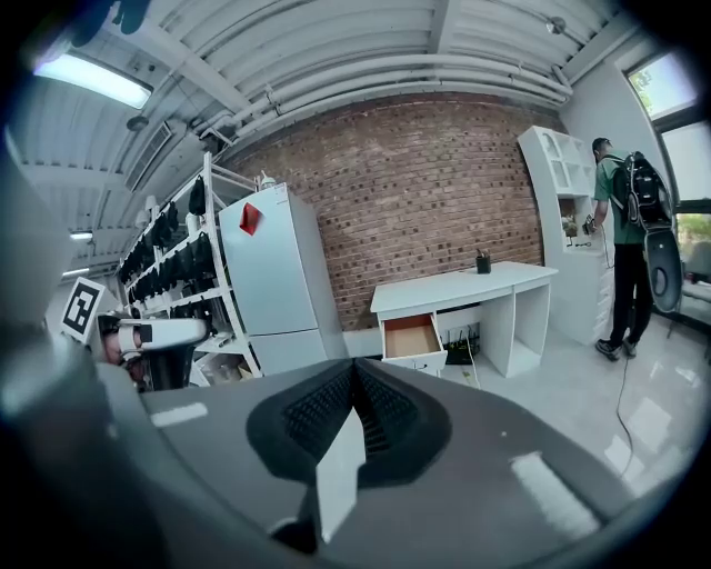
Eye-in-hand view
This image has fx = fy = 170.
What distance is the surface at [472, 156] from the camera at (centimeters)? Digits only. 116.7
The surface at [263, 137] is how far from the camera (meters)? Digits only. 1.384
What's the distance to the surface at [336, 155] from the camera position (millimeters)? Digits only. 1337
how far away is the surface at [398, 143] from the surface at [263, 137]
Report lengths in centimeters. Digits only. 142.8
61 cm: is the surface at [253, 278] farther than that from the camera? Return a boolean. True
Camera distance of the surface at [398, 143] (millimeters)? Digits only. 1251
